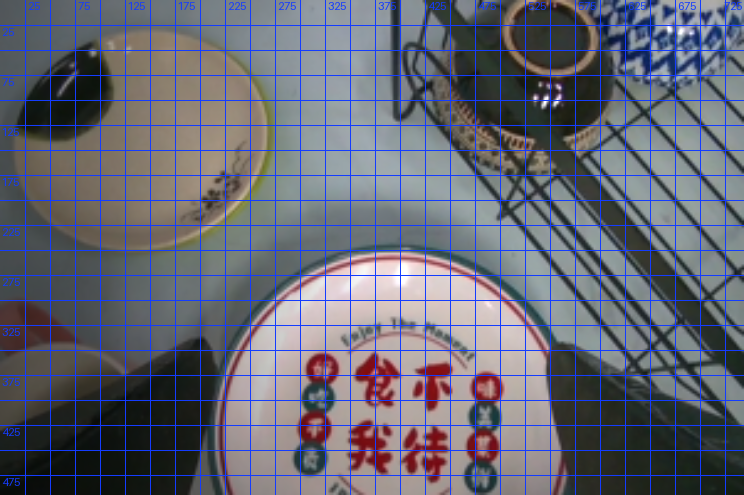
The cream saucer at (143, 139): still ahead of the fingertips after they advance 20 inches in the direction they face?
no
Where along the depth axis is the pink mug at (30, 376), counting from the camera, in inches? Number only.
10.3
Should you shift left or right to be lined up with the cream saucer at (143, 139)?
left
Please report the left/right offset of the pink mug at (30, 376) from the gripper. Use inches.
left 6.2
